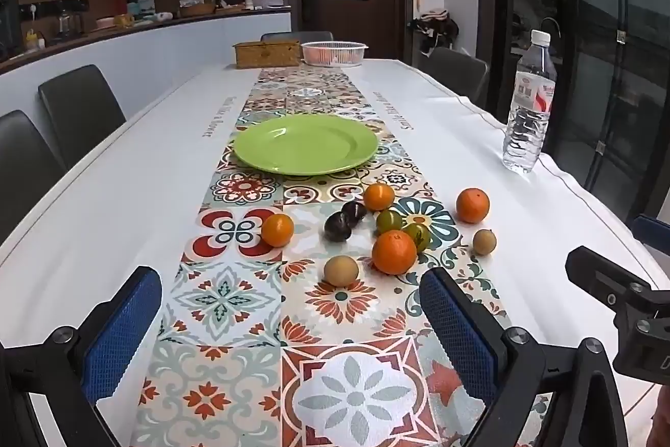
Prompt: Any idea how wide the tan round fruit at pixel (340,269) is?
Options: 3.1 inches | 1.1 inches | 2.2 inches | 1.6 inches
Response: 1.1 inches

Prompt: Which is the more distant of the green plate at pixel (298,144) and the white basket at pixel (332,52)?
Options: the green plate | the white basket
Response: the white basket

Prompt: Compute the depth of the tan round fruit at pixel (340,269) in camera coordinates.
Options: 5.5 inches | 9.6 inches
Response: 9.6 inches

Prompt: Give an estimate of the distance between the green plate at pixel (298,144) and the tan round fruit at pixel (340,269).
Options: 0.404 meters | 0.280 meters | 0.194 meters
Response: 0.280 meters

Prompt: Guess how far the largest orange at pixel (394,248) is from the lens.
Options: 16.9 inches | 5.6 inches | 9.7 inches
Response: 9.7 inches

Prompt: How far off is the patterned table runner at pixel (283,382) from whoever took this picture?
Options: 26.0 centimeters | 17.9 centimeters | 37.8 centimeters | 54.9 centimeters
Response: 17.9 centimeters

